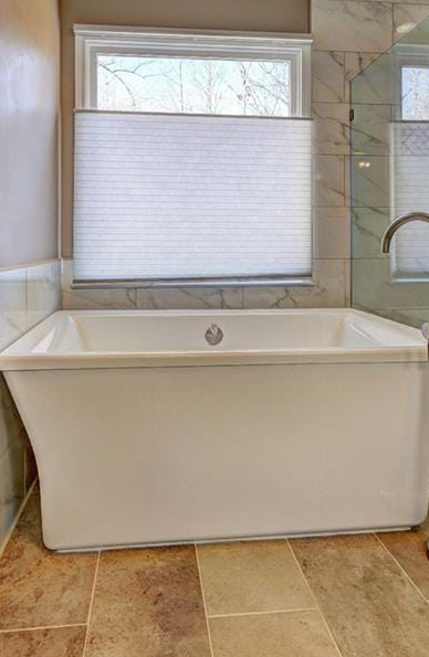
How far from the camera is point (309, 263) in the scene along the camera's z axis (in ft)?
9.47

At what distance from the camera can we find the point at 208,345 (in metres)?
2.63

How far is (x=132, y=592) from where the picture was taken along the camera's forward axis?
1522mm

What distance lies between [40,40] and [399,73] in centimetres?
161

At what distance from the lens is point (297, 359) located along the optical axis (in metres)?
1.65

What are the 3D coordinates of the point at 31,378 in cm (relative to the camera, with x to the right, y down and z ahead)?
(-53, 14, 158)

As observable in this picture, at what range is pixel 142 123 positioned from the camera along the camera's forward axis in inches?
106

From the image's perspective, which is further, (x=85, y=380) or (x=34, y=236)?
(x=34, y=236)

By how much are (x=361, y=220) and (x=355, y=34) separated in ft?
3.37

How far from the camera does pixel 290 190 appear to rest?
282cm

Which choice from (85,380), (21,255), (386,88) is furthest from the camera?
(386,88)

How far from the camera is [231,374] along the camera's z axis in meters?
1.64

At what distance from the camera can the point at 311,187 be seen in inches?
112

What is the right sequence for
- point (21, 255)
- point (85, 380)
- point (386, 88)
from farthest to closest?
point (386, 88), point (21, 255), point (85, 380)

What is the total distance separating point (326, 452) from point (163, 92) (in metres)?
2.05

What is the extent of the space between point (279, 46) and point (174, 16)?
58 cm

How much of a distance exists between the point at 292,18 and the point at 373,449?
2.31m

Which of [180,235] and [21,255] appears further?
[180,235]

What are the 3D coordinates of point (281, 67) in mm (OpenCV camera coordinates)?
(365, -1425, 2807)

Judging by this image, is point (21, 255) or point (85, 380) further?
point (21, 255)

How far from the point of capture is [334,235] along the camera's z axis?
114 inches

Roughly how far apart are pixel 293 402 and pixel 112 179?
5.38 feet

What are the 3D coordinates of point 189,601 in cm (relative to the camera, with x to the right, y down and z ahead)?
(-7, 73, 148)
